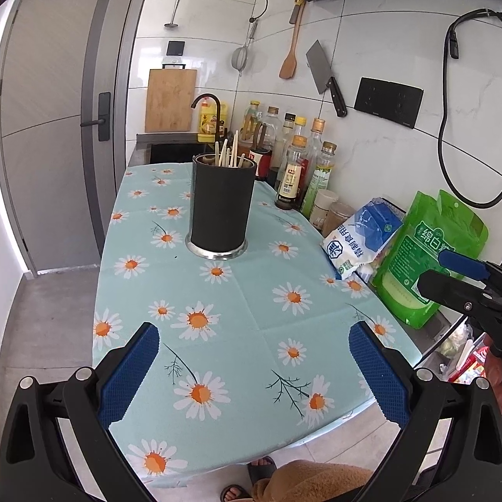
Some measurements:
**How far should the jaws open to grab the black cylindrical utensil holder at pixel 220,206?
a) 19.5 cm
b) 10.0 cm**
b

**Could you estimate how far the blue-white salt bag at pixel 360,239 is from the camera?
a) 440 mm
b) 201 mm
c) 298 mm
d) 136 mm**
a

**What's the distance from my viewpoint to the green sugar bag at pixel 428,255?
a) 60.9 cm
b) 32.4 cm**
b

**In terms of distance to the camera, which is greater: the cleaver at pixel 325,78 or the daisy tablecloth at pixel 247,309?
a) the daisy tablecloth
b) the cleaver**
b

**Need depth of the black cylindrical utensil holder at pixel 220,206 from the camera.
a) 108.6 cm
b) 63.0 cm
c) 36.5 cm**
c

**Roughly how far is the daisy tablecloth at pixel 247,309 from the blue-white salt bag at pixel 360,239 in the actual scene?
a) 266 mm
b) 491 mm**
a

